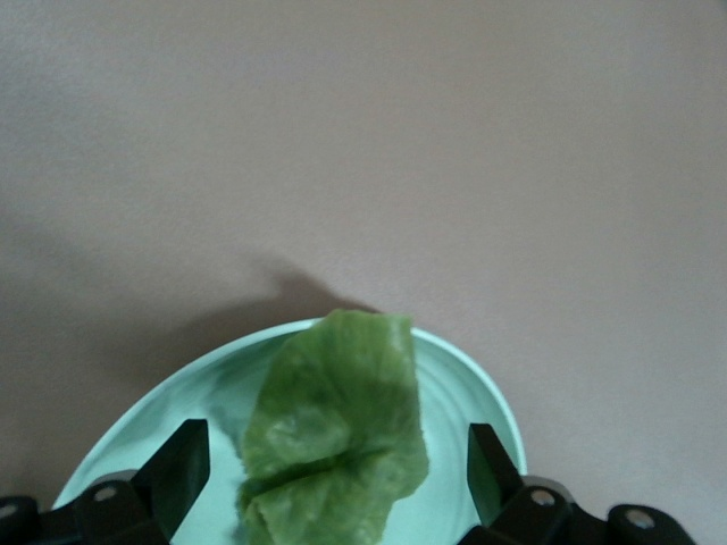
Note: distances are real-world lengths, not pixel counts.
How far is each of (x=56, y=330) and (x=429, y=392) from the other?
14.6 cm

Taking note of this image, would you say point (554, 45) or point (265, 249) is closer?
point (265, 249)

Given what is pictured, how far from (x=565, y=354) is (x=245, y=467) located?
6.87 inches

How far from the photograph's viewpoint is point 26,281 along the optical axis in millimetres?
142

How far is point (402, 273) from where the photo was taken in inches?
7.73

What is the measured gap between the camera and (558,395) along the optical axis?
9.55 inches

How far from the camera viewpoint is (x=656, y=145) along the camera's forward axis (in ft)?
0.829

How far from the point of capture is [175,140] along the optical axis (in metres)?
0.155

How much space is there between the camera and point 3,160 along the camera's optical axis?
136 mm

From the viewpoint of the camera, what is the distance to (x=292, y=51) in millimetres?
168

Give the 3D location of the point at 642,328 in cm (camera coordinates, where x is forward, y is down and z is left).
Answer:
(26.5, 3.1, -16.7)

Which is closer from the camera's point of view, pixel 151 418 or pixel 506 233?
pixel 151 418

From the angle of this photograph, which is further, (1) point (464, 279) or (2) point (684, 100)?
(2) point (684, 100)

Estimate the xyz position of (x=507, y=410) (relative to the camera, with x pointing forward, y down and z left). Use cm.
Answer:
(19.8, 6.0, -6.3)

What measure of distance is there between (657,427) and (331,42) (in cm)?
29.6

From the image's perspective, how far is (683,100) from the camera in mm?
258

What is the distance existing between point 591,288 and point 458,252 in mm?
92
